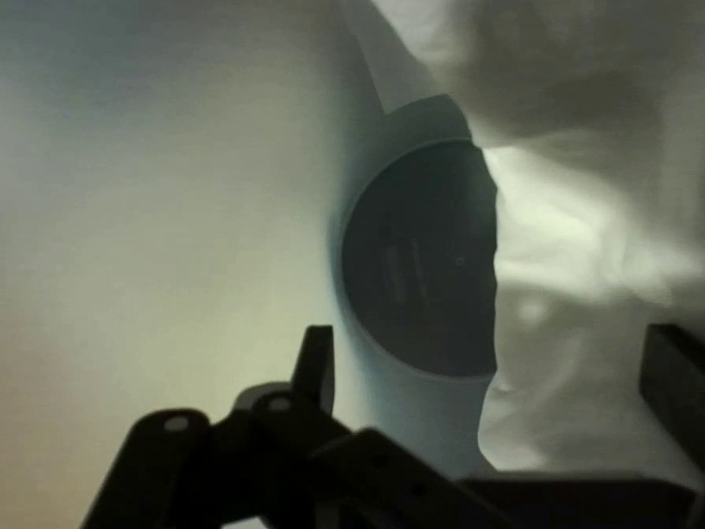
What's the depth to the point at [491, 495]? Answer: 90 mm.
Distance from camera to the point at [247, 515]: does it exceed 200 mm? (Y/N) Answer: N.
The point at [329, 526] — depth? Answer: 97 mm.
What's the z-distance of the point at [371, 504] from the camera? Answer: 82 mm.
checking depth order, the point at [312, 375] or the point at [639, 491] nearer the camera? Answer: The point at [639, 491].
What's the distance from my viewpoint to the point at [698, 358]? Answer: 130 mm.
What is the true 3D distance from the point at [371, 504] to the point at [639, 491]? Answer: 43 mm.
